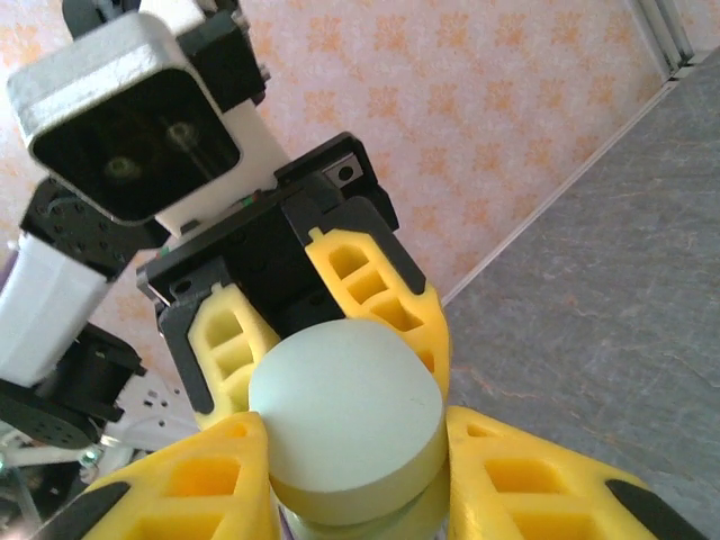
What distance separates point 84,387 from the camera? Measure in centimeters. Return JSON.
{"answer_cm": 38.7}
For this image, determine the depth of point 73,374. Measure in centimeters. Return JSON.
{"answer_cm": 38.5}
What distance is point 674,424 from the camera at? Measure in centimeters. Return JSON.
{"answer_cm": 38.1}
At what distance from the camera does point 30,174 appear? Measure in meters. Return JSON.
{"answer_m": 0.591}
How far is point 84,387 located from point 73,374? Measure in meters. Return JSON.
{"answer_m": 0.015}
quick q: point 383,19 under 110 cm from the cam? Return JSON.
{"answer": true}
